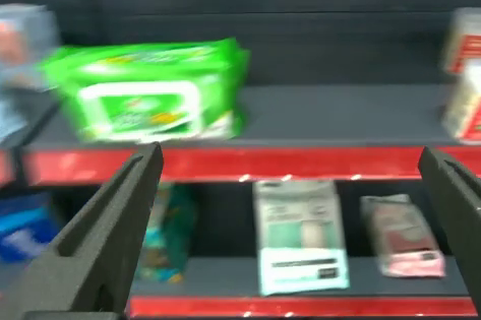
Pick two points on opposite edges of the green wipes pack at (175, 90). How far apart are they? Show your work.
Physical span ≈ 18.0 cm
Edge pixels: (63, 96), (238, 87)
Span in the image = sqrt((238 - 63)^2 + (96 - 87)^2) = 175 px
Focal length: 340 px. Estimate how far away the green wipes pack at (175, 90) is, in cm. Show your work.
Depth = focal length * physical span / span in the image = 340 * 18.0 / 175 = 35.0 cm
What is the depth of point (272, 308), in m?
0.649
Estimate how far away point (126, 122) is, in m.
0.364
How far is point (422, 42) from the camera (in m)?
0.590
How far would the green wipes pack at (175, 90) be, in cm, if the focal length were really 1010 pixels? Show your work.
Depth = focal length * physical span / span in the image = 1010 * 18.0 / 175 = 103.9 cm
